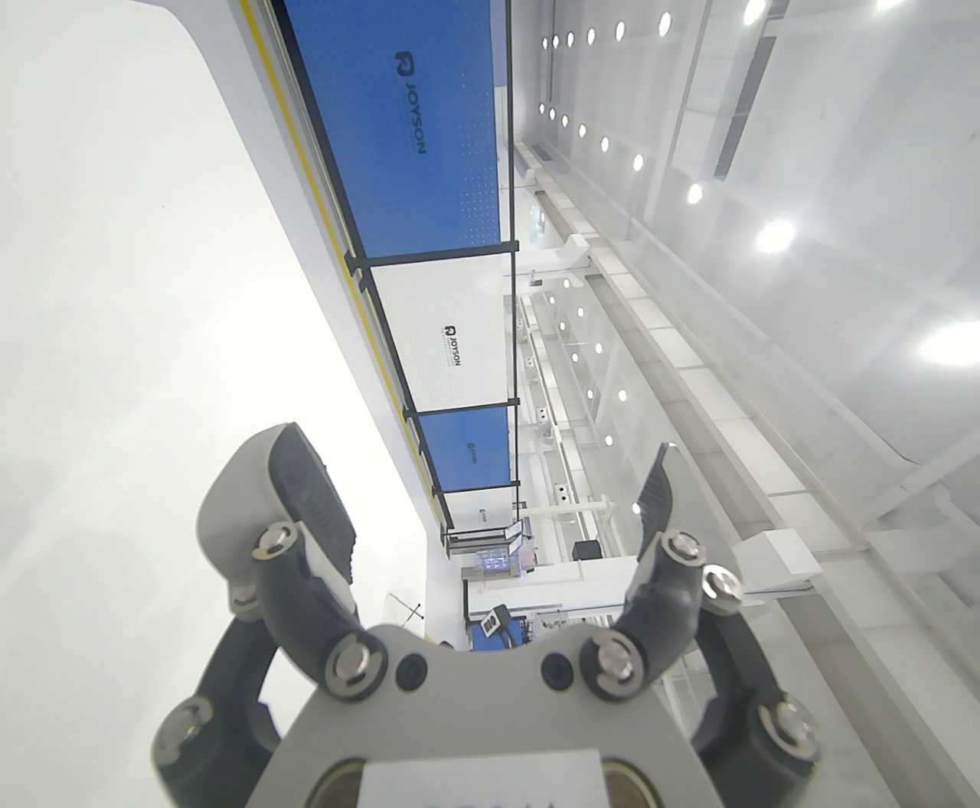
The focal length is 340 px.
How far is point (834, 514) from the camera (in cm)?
364.2
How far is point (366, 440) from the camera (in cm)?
59.1
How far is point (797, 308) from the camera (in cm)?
372.1
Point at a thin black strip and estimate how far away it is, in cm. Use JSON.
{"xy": [501, 248], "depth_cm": 218.4}
